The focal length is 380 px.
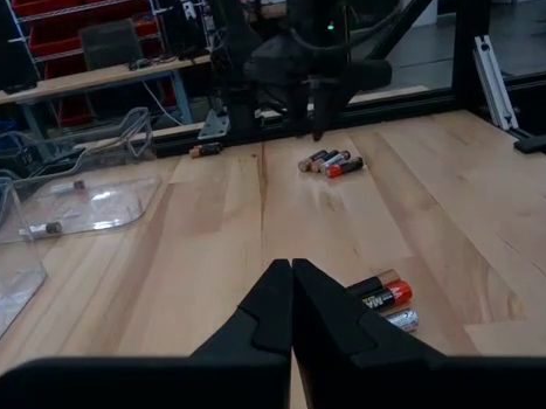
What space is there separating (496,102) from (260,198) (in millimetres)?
367

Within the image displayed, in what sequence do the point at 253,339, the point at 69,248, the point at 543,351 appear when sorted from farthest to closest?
the point at 69,248 > the point at 543,351 > the point at 253,339

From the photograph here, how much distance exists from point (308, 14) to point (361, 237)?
243 millimetres

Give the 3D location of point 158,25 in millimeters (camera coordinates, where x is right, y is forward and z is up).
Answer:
(-991, 3226, 1548)

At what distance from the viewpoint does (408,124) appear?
0.605m

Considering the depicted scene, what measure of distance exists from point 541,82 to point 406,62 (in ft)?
12.233

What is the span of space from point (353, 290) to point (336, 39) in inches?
10.88

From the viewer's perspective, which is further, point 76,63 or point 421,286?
point 76,63

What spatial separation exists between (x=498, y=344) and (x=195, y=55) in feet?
9.414

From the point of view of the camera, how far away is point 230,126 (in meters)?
0.642

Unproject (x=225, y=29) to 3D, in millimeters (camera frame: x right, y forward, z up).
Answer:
(-71, 556, 257)

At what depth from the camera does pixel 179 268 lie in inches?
14.26

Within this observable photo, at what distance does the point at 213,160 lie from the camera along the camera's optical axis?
1.962 ft

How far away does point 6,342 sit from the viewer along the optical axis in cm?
30.4

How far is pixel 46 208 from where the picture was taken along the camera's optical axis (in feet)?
1.756

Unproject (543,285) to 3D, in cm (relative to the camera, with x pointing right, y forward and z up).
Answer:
(19.4, 28.0, -5.9)

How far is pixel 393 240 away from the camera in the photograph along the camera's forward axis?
35.2cm

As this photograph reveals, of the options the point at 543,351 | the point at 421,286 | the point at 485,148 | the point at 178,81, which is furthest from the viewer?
the point at 178,81

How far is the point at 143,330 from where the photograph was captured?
0.970 ft

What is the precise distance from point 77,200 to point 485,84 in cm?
61.8

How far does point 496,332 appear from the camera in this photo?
9.89 inches

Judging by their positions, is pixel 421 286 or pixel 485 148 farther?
pixel 485 148

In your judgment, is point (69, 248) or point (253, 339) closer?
point (253, 339)
